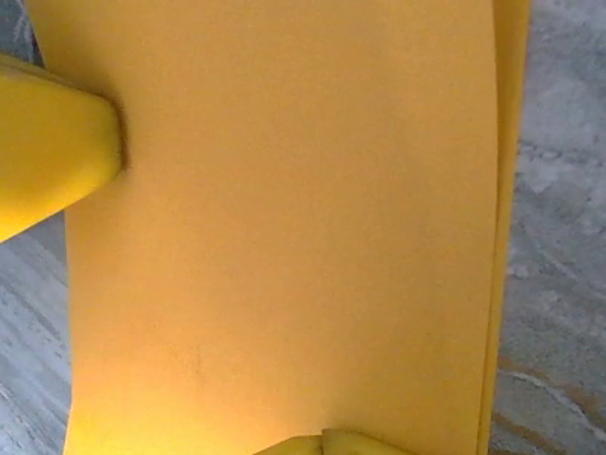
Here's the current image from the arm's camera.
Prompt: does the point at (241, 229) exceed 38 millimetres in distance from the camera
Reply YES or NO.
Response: YES

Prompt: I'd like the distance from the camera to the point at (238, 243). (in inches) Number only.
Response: 3.8

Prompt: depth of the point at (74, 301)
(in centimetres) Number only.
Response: 13.5

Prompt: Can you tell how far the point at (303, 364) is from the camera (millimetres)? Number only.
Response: 92

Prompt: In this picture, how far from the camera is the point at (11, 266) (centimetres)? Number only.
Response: 15.7

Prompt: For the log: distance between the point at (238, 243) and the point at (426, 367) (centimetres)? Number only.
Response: 3.6

